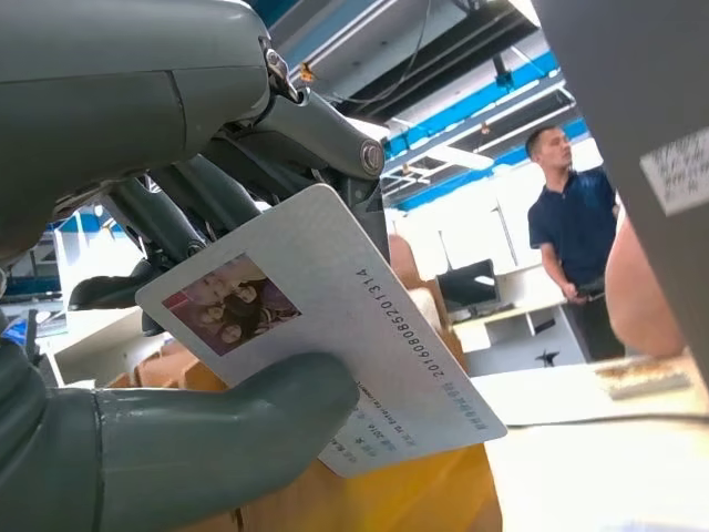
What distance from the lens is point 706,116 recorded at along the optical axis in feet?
0.609

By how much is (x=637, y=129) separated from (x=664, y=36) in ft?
0.113

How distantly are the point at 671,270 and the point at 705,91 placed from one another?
0.254 feet

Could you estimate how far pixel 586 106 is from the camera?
20.2cm

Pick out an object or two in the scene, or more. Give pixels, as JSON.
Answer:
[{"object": "white ID card", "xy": [334, 334]}]

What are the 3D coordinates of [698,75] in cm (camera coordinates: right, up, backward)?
(12.9, 7.1, -18.1)

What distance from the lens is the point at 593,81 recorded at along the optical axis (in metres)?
0.196

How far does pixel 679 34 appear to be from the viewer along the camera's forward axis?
0.178 metres

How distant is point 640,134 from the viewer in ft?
0.649

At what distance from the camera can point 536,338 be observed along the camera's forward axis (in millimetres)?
2411

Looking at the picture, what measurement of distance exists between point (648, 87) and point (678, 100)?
0.012m

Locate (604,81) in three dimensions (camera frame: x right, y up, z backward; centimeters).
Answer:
(10.1, 7.4, -19.5)

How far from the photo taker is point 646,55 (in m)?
0.185

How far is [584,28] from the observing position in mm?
189

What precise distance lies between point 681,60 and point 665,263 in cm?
8.6
